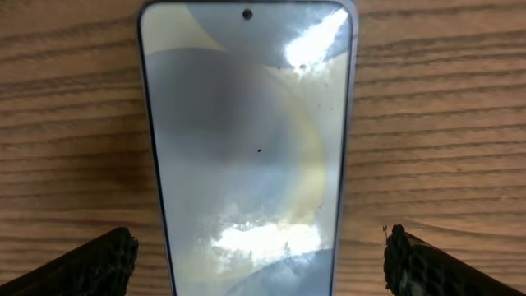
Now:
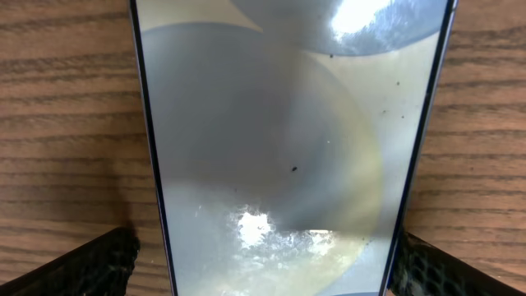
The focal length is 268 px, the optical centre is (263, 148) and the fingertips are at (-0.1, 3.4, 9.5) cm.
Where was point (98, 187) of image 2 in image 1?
[98, 178]
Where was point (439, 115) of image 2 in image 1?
[354, 105]
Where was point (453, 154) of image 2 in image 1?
[369, 133]
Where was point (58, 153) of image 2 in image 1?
[66, 151]
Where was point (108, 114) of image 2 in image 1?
[108, 118]
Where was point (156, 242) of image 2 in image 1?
[149, 222]
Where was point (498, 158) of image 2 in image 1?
[401, 134]
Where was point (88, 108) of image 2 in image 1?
[91, 113]
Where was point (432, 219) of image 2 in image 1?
[364, 186]
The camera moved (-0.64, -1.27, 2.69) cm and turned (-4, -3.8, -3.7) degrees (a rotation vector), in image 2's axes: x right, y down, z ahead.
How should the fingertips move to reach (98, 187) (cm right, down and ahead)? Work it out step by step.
Same point in image 1: (98, 178)
Lens distortion: small
Without the rotation = (98, 178) rotated by (4, 3.8, 3.7) degrees = (121, 149)
Parallax in y = 149 − 187 = -38 px
Pixels from centre = 149 − 148 = 1 px
Depth = (focal length × move down − pixels from centre × move ahead) / parallax = (268 × (-1.27) − 1 × 2.69) / (-38) = (-340.36 − 2.69) / (-38) = -343.05 / (-38) = 9.0 cm
Right of the camera = (x − centre x) × depth / focal length = (98 − 263) × 9.0 / 268 = -5.5 cm
Down from the camera = (y − centre y) × depth / focal length = (187 − 148) × 9.0 / 268 = 1.3 cm
From the fingertips = (right, down, depth) − fingertips = (-5.5, 1.3, 9.0) − (-0.1, 3.4, 9.5) = (-5.4, -2.1, -0.5) cm
Would closing now pinch that exact spot? no
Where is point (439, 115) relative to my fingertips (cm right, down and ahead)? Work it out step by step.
Same point in image 1: (354, 105)
Lens distortion: small
Without the rotation = (354, 105) rotated by (4, 3.8, 3.7) degrees = (379, 91)
Parallax in x = 379 − 439 = -60 px
Pixels from centre = 379 − 263 = 116 px
Depth = (focal length × move right − pixels from centre × move ahead) / parallax = (268 × (-0.64) − 116 × 2.69) / (-60) = (-171.52 − 312.04) / (-60) = -483.56 / (-60) = 8.1 cm
Right of the camera = (x − centre x) × depth / focal length = (439 − 263) × 8.1 / 268 = 5.3 cm
Down from the camera = (y − centre y) × depth / focal length = (115 − 148) × 8.1 / 268 = -1.0 cm
From the fingertips = (right, down, depth) − fingertips = (5.3, -1.0, 8.1) − (-0.1, 3.4, 9.5) = (5.4, -4.4, -1.4) cm
Would closing now pinch that exact spot? no
